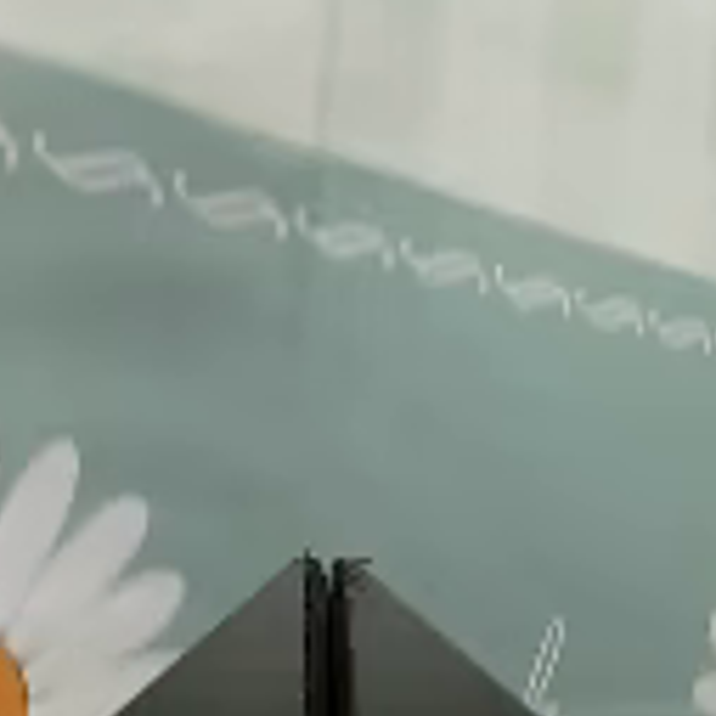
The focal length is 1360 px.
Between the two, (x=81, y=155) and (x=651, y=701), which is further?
(x=651, y=701)

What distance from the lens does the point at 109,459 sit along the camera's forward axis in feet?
0.968

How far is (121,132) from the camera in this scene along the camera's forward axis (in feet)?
0.971

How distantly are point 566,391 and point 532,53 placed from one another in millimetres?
96

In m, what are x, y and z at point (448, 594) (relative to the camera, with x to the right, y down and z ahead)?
(0.024, 0.064, 0.364)

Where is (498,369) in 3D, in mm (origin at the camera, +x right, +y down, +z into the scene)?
(39, 3, 376)

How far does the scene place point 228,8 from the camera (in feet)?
1.027

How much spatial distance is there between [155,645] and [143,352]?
6.6cm

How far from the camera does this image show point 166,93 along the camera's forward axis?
0.303m

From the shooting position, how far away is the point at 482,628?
1.223ft

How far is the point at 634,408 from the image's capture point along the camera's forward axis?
1.363 ft

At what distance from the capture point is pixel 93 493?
0.960 feet

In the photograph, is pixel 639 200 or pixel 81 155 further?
pixel 639 200

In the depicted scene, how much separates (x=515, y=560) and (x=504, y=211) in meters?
0.098

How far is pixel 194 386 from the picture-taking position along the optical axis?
30.9 centimetres

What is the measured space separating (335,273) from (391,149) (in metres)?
0.037

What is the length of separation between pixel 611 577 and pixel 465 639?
2.50 inches

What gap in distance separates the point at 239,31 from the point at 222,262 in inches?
2.11

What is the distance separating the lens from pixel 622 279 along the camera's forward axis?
16.17 inches

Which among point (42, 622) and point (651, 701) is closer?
point (42, 622)

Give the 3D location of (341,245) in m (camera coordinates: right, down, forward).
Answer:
(-0.004, -0.028, 0.337)
